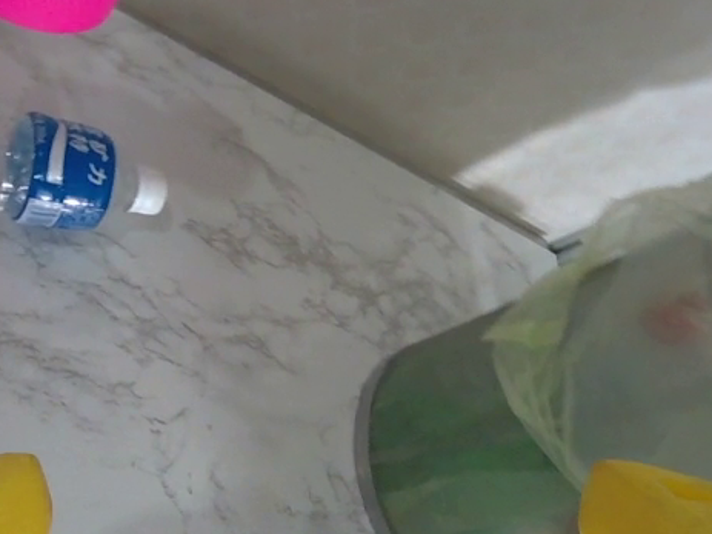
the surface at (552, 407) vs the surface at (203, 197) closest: surface at (552, 407)
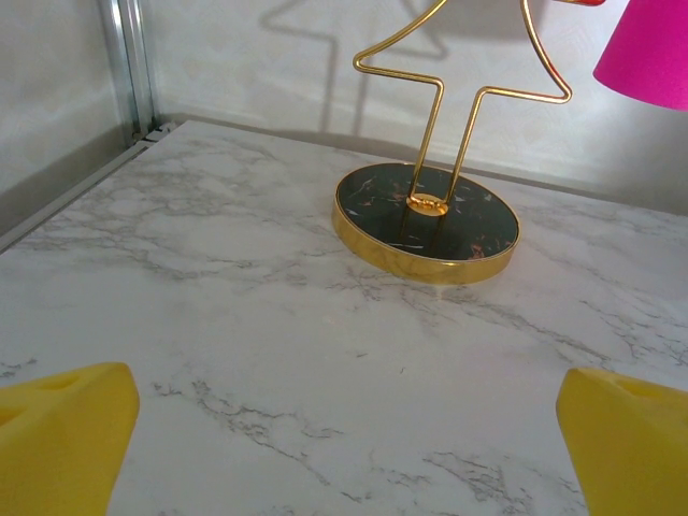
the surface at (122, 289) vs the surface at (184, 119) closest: surface at (122, 289)
